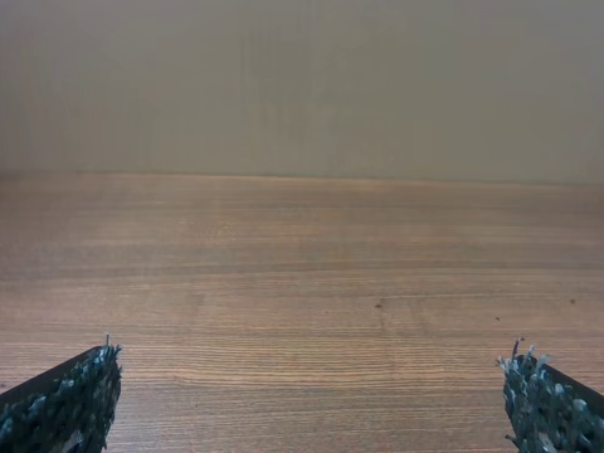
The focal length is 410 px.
Seen from the camera, pixel [496, 190] lies at a depth of 60 centimeters.
Pixel [87, 42] is at a depth of 54 centimeters.
The range from the camera to pixel [388, 340] is 34 centimeters.
From where the picture was taken, pixel [516, 55] is about 54 centimeters away.
The direct distance between pixel [209, 243] and pixel [87, 42] works out to 32 centimeters.
Between pixel [209, 243] and pixel [27, 436], the one closer to the camera is pixel [27, 436].
Measured point to point, pixel [516, 55] and pixel [496, 190] are 19 centimeters apart.
Relative to the camera, pixel [477, 239] sits at a depth of 48 centimeters.
